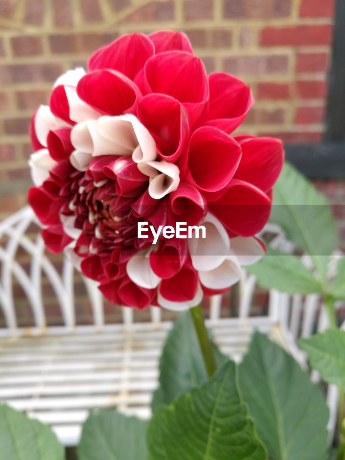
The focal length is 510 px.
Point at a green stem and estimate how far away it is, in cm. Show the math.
Position in the image: (203, 340)
Edges: (195, 307), (212, 375)
Span in pixels = sqrt((212 - 195)^2 + (375 - 307)^2) = 70 px
True span ≈ 2.9 cm
Depth = focal length * true span / span in pixels = 510 * 2.9 / 70 = 21.1 cm
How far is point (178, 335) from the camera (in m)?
0.303
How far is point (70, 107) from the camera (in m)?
0.188
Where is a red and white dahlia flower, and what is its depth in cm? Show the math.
Position in the image: (152, 171)
Edges: (113, 42), (193, 305)
Span in pixels = sqrt((193 - 113)^2 + (305 - 42)^2) = 275 px
True span ≈ 10.1 cm
Depth = focal length * true span / span in pixels = 510 * 10.1 / 275 = 18.7 cm
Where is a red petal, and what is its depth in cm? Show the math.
Position in the image: (179, 80)
Edges: (152, 56), (206, 104)
Span in pixels = sqrt((206 - 152)^2 + (104 - 56)^2) = 72 px
True span ≈ 2.6 cm
Depth = focal length * true span / span in pixels = 510 * 2.6 / 72 = 18.4 cm
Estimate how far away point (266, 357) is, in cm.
27.8
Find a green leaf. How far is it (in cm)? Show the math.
Position in the image: (305, 217)
Edges: (283, 168), (325, 281)
Span in pixels = sqrt((325 - 283)^2 + (281 - 168)^2) = 121 px
True span ≈ 7.2 cm
Depth = focal length * true span / span in pixels = 510 * 7.2 / 121 = 30.3 cm
